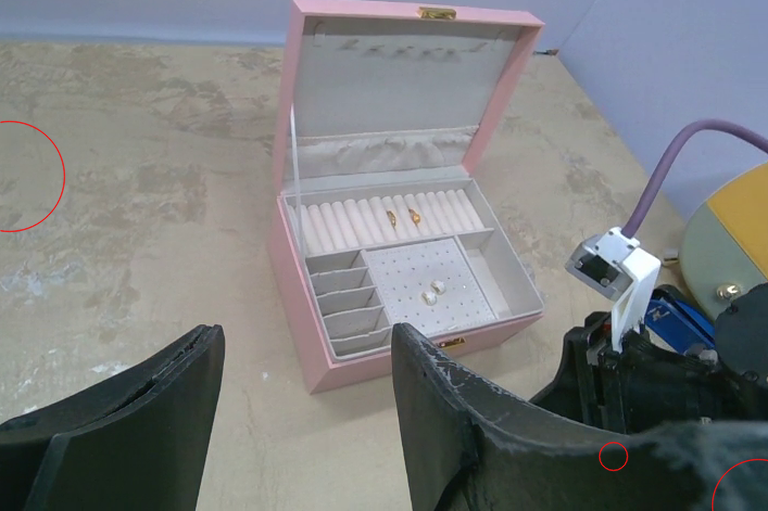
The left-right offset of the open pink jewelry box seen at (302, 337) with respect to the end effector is eighteen millimetres left.
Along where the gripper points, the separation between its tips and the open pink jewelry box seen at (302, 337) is one hundred fifty millimetres.
